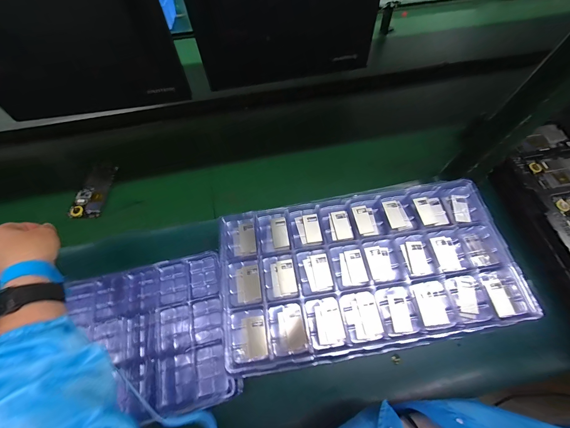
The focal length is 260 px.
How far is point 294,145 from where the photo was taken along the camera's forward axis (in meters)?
0.693

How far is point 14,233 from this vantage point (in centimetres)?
31.2

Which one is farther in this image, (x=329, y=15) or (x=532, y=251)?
(x=329, y=15)

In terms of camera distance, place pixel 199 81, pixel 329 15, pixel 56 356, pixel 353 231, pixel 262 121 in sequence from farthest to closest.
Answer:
pixel 262 121 → pixel 199 81 → pixel 329 15 → pixel 353 231 → pixel 56 356

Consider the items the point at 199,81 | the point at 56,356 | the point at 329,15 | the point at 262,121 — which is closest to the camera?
the point at 56,356

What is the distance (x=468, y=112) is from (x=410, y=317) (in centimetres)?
58.5

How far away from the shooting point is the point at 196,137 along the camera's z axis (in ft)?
2.179

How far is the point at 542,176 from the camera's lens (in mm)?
484

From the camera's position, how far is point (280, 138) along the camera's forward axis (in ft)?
2.219

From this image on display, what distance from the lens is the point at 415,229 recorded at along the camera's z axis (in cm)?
36.7

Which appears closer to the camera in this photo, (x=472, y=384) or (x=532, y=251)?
(x=472, y=384)

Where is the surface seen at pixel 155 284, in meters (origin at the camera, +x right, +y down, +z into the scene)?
(-0.202, 0.110, 0.399)

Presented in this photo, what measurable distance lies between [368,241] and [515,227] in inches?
11.96

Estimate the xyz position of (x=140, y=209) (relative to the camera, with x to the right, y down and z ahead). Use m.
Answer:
(-0.282, -0.009, 0.501)

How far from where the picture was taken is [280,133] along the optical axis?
67.2 cm

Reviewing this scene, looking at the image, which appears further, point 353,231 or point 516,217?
point 516,217

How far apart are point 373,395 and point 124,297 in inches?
15.93

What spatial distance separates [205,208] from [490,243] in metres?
0.471

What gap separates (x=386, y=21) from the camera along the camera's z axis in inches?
30.33

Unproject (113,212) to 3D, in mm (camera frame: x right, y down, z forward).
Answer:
(-339, -3, 506)

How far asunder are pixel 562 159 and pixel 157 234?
800 mm

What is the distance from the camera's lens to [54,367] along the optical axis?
8.71 inches

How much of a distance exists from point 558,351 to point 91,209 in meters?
0.841
